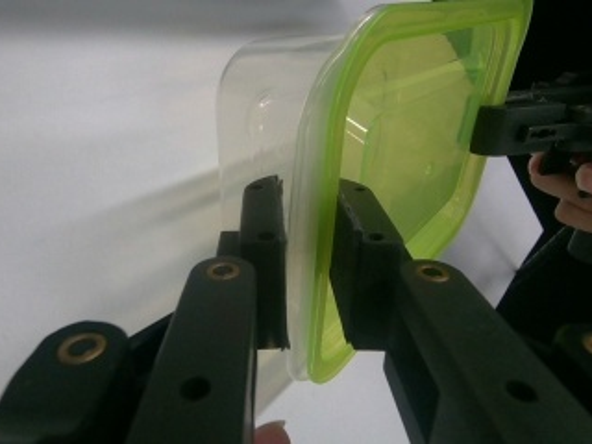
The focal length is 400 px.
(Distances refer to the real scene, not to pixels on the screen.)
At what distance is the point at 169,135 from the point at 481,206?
0.32 metres

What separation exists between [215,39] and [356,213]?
16.0 cm

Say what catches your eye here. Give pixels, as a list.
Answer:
- green lid (402, 119)

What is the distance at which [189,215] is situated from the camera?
0.550 feet

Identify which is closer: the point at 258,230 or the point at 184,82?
the point at 258,230

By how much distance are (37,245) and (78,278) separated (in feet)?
0.05

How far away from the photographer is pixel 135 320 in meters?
0.14

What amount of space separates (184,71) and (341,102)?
123 millimetres

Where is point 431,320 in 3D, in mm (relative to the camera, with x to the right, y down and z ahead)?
(21, 15, 63)

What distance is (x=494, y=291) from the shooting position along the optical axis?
0.36 metres

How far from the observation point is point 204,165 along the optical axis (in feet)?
0.59

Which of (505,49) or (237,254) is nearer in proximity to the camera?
(237,254)

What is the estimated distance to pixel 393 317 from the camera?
0.08 m

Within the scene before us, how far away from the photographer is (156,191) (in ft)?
0.53

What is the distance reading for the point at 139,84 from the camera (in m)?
0.17

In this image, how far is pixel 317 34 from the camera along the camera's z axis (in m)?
0.28

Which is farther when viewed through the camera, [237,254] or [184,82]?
[184,82]

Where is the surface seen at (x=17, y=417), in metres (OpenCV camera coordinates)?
(-0.032, 0.023, 0.045)
